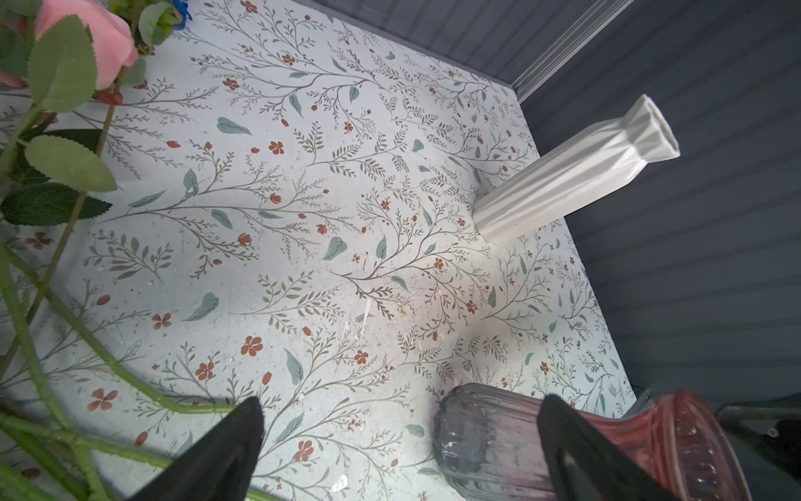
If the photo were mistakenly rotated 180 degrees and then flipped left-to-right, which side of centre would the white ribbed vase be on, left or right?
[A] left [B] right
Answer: [B]
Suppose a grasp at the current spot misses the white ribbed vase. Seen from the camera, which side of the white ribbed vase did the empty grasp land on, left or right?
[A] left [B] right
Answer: [A]
